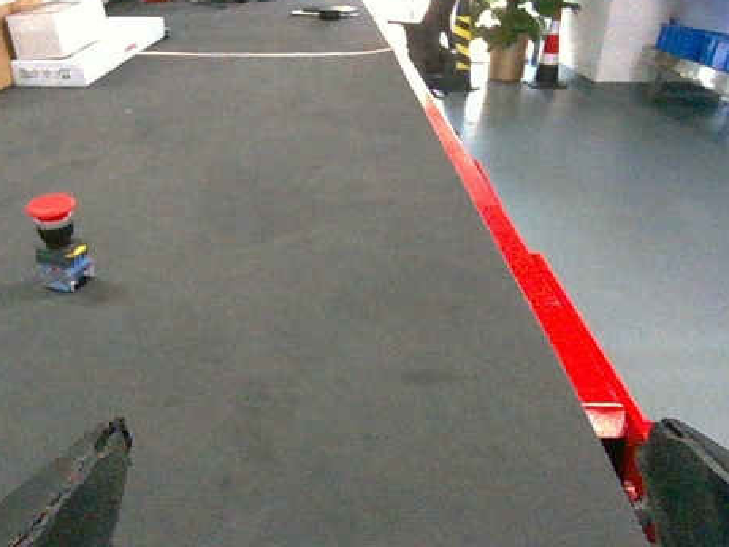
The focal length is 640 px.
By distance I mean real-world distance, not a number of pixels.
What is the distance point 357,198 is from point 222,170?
19.4 centimetres

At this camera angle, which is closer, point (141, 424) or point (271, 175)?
point (141, 424)

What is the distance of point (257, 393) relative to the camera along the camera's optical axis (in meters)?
0.434

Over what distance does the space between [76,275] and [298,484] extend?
295 mm

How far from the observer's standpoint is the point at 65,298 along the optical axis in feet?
1.731

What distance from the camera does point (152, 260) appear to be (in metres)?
0.598

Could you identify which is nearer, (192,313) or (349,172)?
(192,313)

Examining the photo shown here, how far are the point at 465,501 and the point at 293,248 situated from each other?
0.337 m

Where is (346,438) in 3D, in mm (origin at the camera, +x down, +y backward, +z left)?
(105, -403, 12)

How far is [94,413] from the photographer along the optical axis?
1.342 ft

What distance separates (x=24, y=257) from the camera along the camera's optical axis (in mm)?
587

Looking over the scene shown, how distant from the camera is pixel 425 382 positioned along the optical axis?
0.455 meters

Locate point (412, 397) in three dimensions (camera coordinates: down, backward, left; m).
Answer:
(0.086, -0.441, -0.033)

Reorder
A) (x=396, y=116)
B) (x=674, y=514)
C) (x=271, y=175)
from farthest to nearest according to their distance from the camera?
(x=396, y=116) > (x=271, y=175) > (x=674, y=514)

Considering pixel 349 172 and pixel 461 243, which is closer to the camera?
pixel 461 243

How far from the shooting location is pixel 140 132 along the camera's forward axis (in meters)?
0.953

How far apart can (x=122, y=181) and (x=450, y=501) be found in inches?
23.42

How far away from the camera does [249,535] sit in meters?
0.337

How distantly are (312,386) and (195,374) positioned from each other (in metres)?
0.085

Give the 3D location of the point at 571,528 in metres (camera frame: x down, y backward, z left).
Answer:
(0.141, -0.354, -0.114)

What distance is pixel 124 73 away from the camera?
1271mm

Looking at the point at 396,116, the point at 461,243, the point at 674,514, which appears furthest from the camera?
the point at 396,116

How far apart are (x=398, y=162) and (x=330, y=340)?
1.398ft
